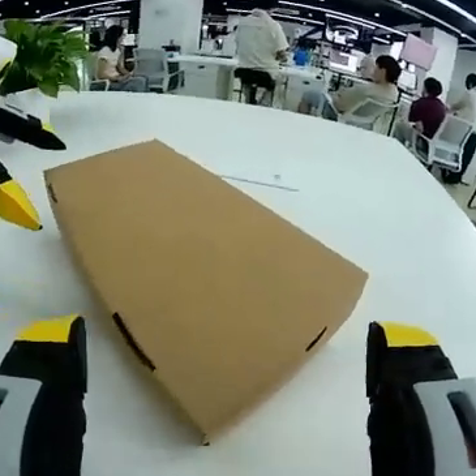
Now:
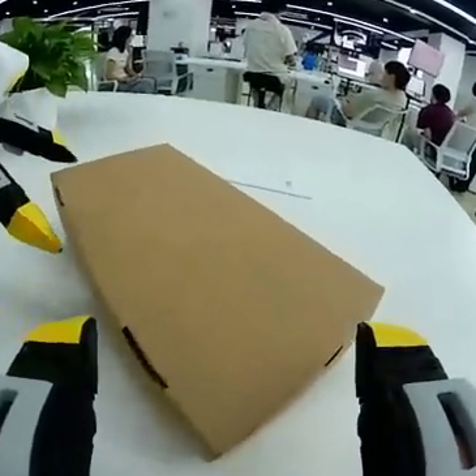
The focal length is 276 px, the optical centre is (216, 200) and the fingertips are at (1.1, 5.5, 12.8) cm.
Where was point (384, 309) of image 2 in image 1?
[373, 300]
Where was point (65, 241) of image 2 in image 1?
[57, 235]
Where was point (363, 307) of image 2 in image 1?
[349, 293]
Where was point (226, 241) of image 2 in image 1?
[214, 231]
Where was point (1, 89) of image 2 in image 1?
out of view
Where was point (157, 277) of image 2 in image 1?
[147, 267]
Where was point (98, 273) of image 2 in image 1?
[90, 266]
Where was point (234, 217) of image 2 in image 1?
[222, 208]
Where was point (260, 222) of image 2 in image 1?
[247, 212]
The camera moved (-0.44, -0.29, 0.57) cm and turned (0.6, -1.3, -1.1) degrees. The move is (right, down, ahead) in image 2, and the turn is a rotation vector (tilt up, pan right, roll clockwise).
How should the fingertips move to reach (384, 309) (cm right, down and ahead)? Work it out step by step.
Match in image 1: (373, 300)
Lens distortion: too large to triangulate
Depth by eye ≈ 25.3 cm
Right of the camera ≈ 18.9 cm
Down from the camera ≈ 12.3 cm
From the fingertips = (right, down, depth) - fingertips = (18.9, 12.3, 25.3) - (1.1, 5.5, 12.8) = (17.8, 6.8, 12.5) cm
Would closing now pinch that exact spot? no
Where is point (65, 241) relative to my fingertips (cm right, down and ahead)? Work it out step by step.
Match in image 1: (57, 235)
Lens distortion: too large to triangulate
Depth by eye ≈ 30.1 cm
Right of the camera ≈ -18.7 cm
Down from the camera ≈ 5.1 cm
From the fingertips = (right, down, depth) - fingertips = (-18.7, 5.1, 30.1) - (1.1, 5.5, 12.8) = (-19.8, -0.4, 17.3) cm
Would closing now pinch that exact spot? no
